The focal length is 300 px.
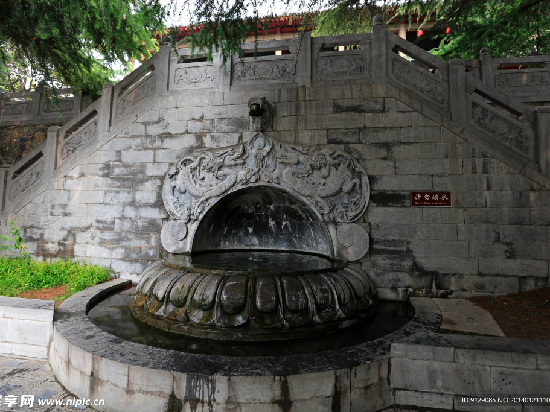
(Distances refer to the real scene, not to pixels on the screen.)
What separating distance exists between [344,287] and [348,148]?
8.48ft

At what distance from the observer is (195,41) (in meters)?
4.81

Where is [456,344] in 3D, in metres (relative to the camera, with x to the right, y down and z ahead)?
(1.85, 1.41, 2.96)

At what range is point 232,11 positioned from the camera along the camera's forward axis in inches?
172

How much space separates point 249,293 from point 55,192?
17.5 feet

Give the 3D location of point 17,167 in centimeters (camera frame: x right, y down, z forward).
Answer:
(-560, -83, 670)

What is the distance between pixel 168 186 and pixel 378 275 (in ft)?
13.9

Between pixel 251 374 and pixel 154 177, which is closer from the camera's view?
pixel 251 374

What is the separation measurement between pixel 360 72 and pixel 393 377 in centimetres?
495

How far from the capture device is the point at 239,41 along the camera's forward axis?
4.78 meters

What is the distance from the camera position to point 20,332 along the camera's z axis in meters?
3.96

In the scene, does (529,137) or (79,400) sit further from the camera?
(529,137)

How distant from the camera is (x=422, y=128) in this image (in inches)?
201

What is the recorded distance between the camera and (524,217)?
4.65 meters

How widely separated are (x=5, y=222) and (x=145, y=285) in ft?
15.1

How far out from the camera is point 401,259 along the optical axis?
5024 millimetres

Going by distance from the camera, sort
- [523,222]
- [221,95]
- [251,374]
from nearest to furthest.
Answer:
[251,374], [523,222], [221,95]

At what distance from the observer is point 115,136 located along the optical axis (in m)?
6.27

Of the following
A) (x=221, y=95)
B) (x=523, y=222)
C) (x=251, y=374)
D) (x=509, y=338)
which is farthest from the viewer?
(x=221, y=95)

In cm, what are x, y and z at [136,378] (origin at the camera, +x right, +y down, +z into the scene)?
(-127, 159, 279)

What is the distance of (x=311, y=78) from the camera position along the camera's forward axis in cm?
563

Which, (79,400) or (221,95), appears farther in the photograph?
(221,95)

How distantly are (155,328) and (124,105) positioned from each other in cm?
485
